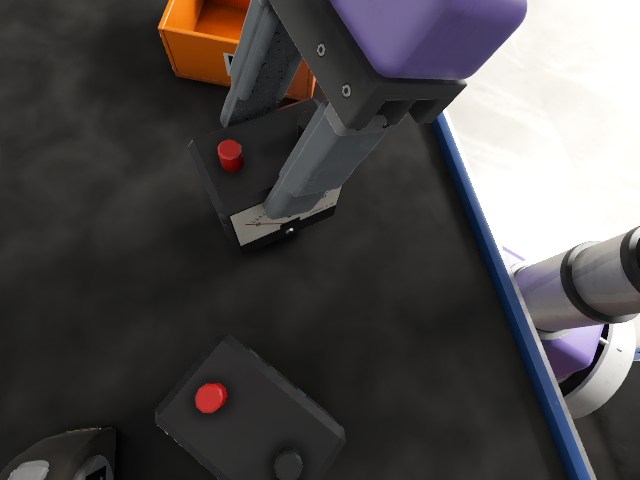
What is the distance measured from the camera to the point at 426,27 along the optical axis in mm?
95

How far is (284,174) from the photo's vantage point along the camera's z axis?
0.575ft

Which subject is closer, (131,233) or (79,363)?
(79,363)

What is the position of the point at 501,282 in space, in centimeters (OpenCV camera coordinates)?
(13.7, 3.2, 28.0)

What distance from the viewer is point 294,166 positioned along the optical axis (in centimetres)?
16.6

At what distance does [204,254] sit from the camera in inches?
10.87

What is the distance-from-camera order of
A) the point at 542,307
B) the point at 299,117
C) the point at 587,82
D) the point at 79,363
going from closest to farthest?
1. the point at 299,117
2. the point at 79,363
3. the point at 542,307
4. the point at 587,82

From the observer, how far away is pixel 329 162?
15.7cm

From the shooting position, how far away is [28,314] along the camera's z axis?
0.252m

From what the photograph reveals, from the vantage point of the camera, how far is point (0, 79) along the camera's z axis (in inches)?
12.13

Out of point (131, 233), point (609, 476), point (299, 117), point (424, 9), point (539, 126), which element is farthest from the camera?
point (539, 126)

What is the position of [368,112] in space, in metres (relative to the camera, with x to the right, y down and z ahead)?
(0.016, -0.041, 0.120)

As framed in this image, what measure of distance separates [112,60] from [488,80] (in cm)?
166.8

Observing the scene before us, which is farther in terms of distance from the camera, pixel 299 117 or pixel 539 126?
pixel 539 126

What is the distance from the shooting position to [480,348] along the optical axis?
0.272m

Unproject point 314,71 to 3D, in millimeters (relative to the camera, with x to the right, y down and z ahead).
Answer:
(-2, -58, 127)

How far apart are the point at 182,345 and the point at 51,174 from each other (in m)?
0.169

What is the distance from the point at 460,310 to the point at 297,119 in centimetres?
18.6

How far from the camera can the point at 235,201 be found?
191mm

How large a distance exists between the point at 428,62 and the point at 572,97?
6.376 ft

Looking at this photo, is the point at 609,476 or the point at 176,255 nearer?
the point at 176,255

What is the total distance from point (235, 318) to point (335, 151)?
0.159 meters

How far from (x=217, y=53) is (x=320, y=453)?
0.932 feet
